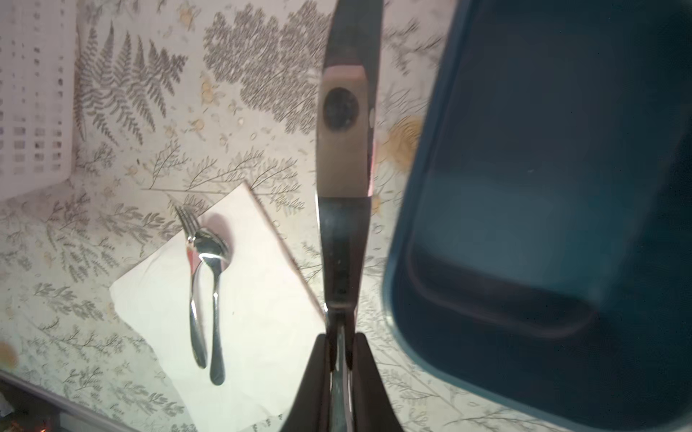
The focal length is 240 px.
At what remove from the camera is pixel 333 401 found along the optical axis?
0.078 metres

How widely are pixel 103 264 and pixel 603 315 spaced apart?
1.484 feet

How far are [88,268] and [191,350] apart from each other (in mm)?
149

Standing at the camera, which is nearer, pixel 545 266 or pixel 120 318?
pixel 545 266

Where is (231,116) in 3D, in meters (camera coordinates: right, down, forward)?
(-0.096, -0.076, 0.208)

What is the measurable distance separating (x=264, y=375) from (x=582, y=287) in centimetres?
27.7

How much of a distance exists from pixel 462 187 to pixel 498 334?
0.106 meters

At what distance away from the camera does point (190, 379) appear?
26.5 cm

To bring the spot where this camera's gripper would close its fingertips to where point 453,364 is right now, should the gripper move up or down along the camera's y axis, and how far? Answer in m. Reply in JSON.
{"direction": "down", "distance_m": 0.036}

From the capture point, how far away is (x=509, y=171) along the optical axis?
0.168 m

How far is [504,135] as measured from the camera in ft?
0.543

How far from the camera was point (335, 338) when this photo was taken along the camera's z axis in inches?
3.44

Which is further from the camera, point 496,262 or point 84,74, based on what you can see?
point 84,74

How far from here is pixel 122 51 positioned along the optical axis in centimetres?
22.0

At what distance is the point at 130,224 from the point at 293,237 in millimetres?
179

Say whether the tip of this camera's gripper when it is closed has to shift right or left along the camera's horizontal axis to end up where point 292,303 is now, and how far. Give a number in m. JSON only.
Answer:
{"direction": "left", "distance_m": 0.045}

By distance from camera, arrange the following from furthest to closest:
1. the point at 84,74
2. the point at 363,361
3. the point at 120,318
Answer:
1. the point at 120,318
2. the point at 84,74
3. the point at 363,361

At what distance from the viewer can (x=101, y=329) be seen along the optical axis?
28.3 cm

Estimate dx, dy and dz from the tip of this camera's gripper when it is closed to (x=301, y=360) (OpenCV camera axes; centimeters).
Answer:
(-3.8, 8.3, 13.5)

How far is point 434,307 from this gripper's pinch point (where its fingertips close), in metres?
0.120

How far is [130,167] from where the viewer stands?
0.780 ft

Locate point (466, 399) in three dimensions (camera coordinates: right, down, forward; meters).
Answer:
(0.106, 0.151, 0.206)

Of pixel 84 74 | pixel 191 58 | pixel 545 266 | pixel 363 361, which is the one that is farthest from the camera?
pixel 84 74

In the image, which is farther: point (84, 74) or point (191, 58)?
point (84, 74)

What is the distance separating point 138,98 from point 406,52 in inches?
9.49

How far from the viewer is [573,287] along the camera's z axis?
17.1cm

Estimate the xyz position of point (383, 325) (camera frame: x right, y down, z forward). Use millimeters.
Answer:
(36, 94, 210)
